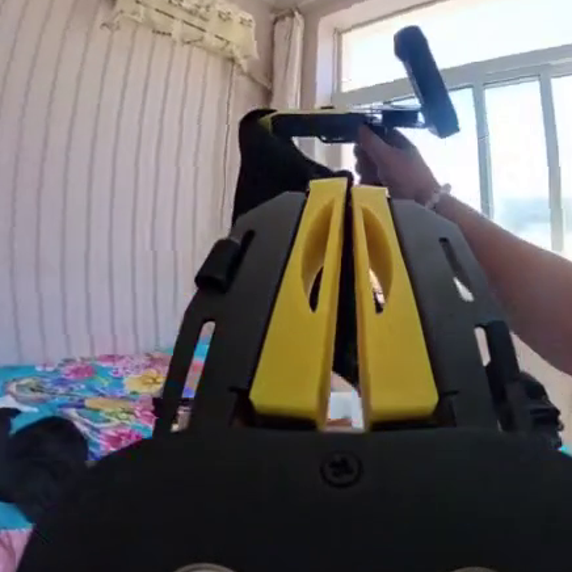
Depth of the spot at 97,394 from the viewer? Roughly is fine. 5 feet
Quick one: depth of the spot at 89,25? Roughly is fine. 5 feet
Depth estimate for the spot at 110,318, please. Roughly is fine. 7 feet
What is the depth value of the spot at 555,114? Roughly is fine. 5 feet
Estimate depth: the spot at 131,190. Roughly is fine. 7 feet
